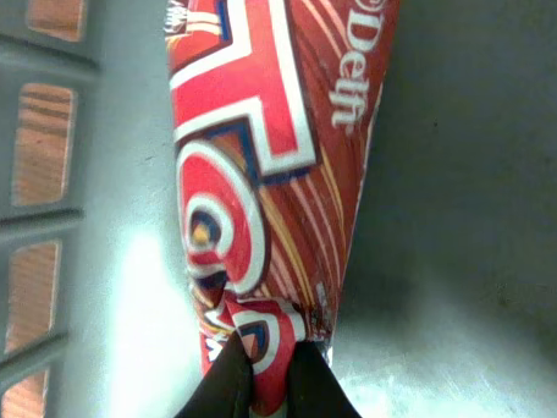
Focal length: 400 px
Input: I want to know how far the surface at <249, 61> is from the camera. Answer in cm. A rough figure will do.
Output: 8
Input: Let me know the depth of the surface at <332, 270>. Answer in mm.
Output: 89
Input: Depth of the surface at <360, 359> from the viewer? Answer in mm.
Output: 129
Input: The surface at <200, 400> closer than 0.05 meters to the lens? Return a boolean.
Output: False
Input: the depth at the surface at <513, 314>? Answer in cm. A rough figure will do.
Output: 12
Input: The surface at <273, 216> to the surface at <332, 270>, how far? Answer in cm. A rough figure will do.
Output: 2
